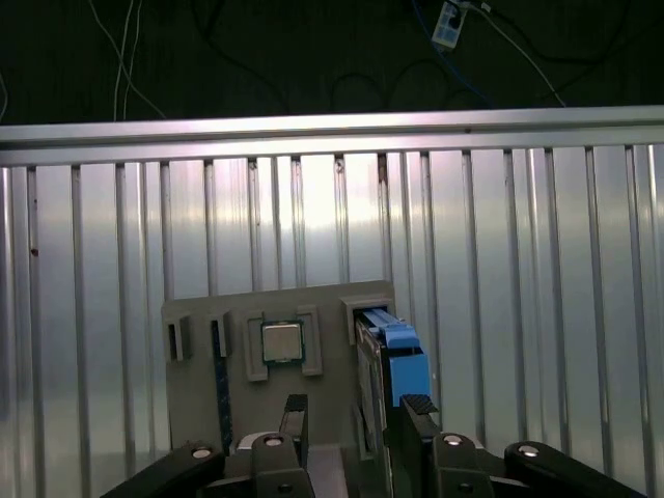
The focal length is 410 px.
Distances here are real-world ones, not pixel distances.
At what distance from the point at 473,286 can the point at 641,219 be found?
0.581 feet

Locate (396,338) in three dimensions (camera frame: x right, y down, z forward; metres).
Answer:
(0.035, 0.044, 0.215)

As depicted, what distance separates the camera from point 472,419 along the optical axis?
37.8 cm

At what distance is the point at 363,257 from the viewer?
14.93 inches

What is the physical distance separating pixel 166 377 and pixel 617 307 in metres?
0.423

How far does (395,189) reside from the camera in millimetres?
382

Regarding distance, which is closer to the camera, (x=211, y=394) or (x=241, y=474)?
(x=241, y=474)

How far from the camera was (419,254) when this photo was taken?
1.249ft

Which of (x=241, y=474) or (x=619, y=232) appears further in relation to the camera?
(x=619, y=232)

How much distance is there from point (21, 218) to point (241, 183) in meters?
0.201

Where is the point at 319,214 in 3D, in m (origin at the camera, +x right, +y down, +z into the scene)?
(-0.010, -0.036, 0.379)

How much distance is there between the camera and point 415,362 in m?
0.217

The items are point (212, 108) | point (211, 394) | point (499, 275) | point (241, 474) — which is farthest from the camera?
point (212, 108)

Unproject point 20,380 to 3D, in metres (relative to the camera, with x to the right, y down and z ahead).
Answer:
(-0.276, 0.113, 0.363)

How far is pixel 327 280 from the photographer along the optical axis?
0.376 m

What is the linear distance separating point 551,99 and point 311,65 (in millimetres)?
743

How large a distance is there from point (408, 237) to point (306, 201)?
0.326ft

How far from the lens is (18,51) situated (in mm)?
1207

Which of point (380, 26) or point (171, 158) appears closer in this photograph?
point (171, 158)

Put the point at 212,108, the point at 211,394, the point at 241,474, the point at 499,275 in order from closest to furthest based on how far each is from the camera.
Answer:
the point at 241,474
the point at 211,394
the point at 499,275
the point at 212,108

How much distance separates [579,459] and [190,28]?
136.4cm

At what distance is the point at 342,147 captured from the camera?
1.247ft

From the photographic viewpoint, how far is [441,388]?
378 mm
